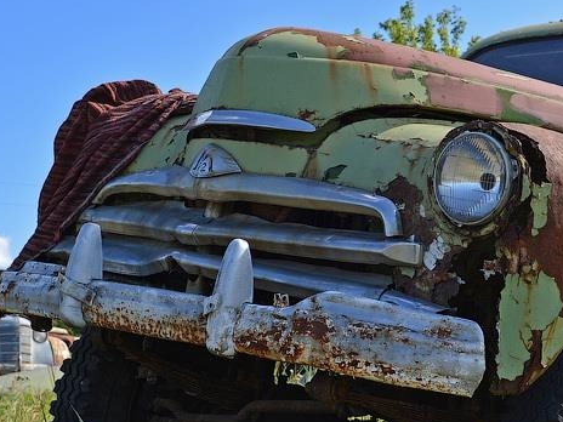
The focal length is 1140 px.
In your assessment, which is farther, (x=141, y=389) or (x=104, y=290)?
(x=141, y=389)

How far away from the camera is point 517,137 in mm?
2756

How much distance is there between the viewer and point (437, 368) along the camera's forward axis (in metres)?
2.64

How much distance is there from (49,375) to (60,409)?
618 cm

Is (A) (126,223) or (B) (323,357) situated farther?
(A) (126,223)

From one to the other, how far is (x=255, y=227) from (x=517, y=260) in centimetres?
77

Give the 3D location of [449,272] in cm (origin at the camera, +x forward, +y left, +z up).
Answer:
(279, -41, -15)

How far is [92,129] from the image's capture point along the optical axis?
13.9 feet

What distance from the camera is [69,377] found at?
4.03m

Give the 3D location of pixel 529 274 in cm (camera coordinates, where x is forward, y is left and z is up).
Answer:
(268, -59, -15)

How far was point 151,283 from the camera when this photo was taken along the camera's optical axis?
3.41 meters

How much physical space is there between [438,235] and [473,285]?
151 mm

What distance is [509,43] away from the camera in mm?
4805

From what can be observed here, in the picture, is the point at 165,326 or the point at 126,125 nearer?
the point at 165,326

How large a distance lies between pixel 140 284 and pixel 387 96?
0.92 metres

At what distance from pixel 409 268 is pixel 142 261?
883mm

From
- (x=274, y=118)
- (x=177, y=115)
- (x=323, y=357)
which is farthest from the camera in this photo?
(x=177, y=115)

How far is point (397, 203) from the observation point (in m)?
2.91

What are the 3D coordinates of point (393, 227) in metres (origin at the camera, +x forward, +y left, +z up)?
(2.86, -0.28, -0.04)

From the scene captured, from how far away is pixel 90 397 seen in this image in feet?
13.0

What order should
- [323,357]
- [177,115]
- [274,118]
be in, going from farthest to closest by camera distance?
[177,115], [274,118], [323,357]

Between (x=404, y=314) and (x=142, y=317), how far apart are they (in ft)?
2.51

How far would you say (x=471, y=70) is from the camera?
133 inches
